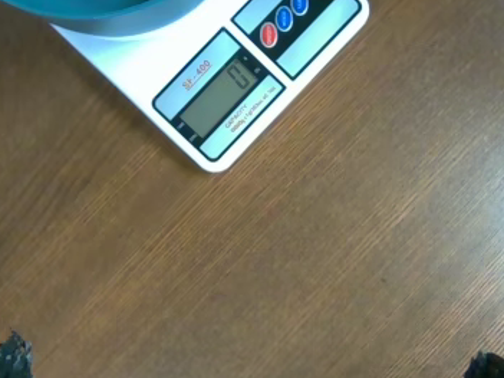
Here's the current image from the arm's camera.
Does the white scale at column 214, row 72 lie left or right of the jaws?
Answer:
Left
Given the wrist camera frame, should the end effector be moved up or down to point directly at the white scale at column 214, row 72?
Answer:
Up
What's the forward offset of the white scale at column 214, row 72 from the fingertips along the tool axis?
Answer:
233 mm
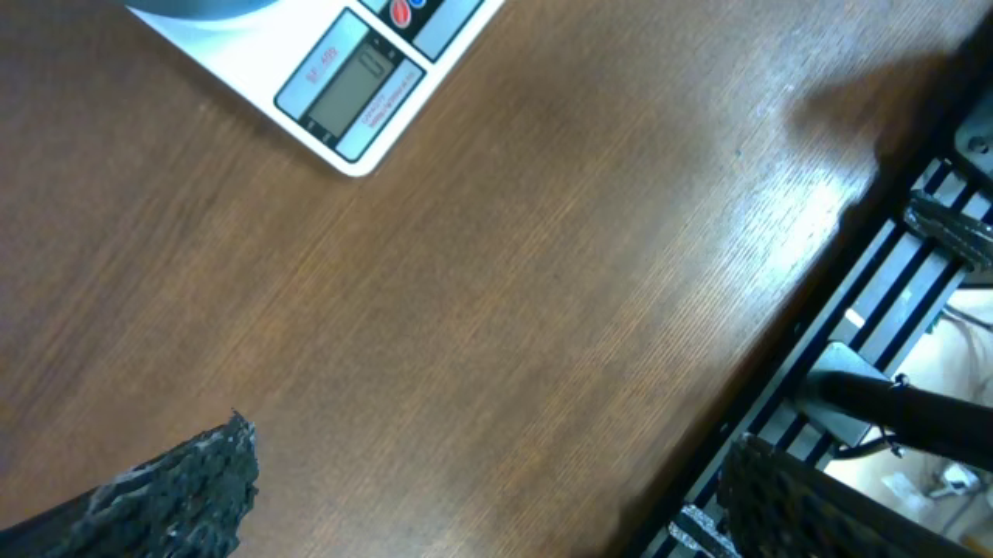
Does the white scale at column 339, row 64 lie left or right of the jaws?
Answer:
Left
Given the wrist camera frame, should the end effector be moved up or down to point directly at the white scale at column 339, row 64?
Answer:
Up
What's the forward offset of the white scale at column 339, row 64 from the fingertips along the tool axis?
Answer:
230 mm
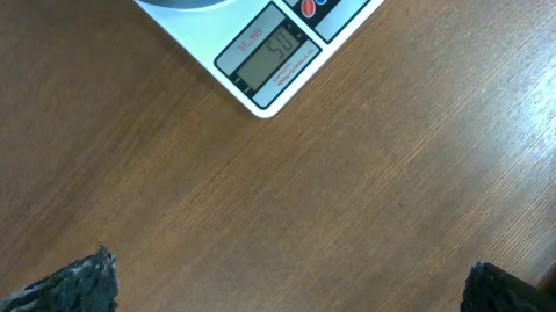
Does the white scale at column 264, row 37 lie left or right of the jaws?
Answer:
Left
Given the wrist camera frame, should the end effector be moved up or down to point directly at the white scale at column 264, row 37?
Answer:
Up
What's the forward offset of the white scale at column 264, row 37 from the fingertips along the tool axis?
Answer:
233 mm
